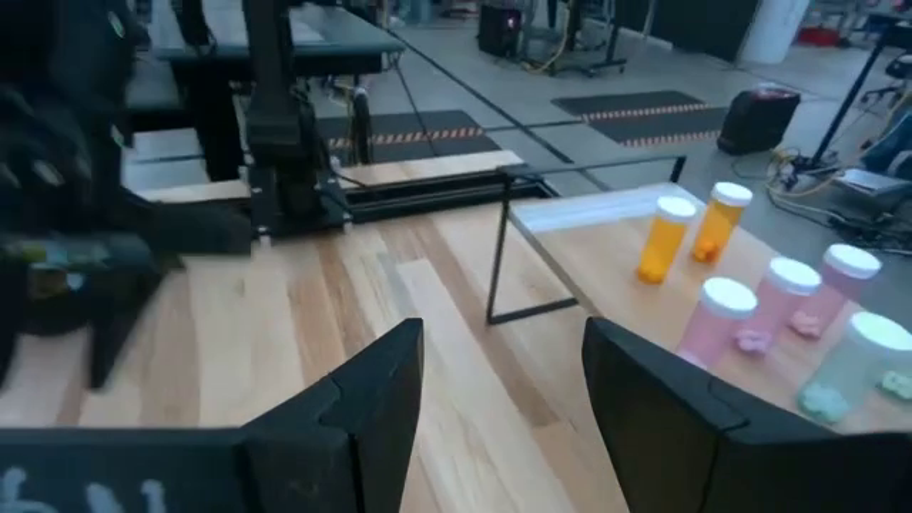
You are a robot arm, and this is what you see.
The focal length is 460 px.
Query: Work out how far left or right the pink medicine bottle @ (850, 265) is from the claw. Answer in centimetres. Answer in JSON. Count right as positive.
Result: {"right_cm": 22.1}
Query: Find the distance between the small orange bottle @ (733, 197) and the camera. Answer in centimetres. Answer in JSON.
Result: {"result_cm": 33.6}
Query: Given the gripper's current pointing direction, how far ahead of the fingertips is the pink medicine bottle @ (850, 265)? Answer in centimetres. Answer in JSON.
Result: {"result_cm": 16.0}
